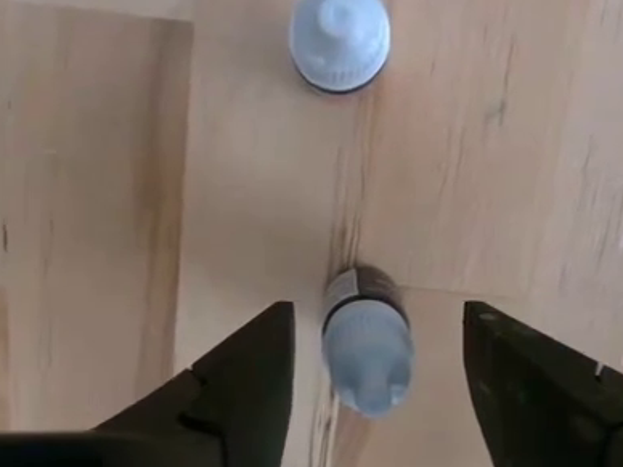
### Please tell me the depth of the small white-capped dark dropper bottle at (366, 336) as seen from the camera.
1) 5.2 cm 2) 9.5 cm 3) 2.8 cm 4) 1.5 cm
2) 9.5 cm

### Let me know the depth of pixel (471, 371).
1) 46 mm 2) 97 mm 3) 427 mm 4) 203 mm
2) 97 mm

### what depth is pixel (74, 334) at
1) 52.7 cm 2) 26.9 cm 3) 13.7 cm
3) 13.7 cm

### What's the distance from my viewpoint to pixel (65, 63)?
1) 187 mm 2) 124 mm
2) 124 mm

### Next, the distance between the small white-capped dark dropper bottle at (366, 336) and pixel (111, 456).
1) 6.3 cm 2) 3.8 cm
1) 6.3 cm

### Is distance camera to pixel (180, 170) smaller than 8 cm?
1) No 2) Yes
1) No

